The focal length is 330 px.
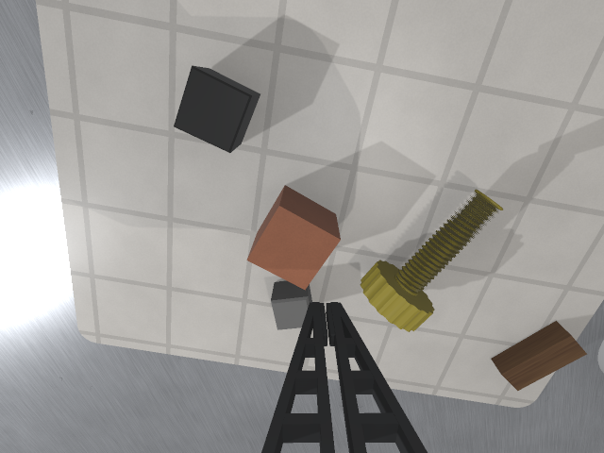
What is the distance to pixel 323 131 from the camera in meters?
0.162

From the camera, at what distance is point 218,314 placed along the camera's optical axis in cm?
21.0

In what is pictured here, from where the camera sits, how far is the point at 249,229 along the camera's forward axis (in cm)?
18.5

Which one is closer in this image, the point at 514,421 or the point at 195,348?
the point at 195,348

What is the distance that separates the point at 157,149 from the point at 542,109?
0.191 meters

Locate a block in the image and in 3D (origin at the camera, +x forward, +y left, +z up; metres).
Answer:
(295,238), at (0.150, 0.003, -0.005)

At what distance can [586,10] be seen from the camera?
0.139m

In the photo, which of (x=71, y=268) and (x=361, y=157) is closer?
(x=361, y=157)

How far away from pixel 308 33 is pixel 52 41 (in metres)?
0.118

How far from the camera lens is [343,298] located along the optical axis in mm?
202

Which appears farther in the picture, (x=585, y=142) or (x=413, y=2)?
(x=585, y=142)

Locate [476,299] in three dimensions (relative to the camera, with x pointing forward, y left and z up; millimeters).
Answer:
(199, -107, -45)

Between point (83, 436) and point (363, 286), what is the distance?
272mm

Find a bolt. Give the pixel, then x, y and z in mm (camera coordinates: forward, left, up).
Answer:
(419, 271), at (164, -59, -23)

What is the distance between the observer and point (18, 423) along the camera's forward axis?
263 mm

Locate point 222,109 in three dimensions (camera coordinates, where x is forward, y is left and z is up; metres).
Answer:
(0.135, 0.033, 0.048)

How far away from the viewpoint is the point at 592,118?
15.6 cm

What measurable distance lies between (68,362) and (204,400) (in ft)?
0.331

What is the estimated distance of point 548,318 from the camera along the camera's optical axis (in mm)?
203
